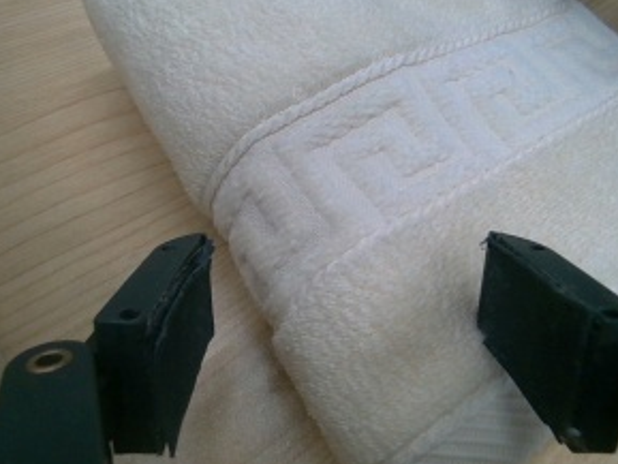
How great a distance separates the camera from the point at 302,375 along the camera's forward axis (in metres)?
0.11

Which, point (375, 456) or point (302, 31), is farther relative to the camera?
point (302, 31)

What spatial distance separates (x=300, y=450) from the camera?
0.398 ft

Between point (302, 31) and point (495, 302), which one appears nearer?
point (495, 302)

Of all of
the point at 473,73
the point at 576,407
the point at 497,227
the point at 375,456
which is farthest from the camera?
the point at 473,73

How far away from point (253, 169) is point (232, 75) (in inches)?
1.13

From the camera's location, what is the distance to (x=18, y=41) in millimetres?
193

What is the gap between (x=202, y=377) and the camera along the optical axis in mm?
129

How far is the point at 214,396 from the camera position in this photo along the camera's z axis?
12.6cm

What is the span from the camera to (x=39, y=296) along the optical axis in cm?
13.7

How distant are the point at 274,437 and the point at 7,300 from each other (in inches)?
3.48

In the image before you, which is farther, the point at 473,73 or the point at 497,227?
the point at 473,73

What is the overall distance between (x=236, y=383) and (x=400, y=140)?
82 millimetres

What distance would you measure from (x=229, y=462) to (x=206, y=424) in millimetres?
12

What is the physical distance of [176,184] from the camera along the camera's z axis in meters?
0.16

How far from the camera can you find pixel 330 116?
127 millimetres

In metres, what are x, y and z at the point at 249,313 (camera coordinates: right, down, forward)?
(-0.018, 0.025, 0.140)

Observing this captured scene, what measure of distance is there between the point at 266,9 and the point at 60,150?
0.09m

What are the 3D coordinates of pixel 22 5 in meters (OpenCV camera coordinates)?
(-0.129, -0.102, 0.206)

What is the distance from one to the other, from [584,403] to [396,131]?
0.268 feet

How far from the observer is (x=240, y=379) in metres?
0.13

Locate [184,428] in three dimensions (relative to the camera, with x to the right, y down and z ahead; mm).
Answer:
(-33, 52, 121)

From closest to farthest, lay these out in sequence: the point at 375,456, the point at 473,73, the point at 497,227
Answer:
the point at 375,456 < the point at 497,227 < the point at 473,73
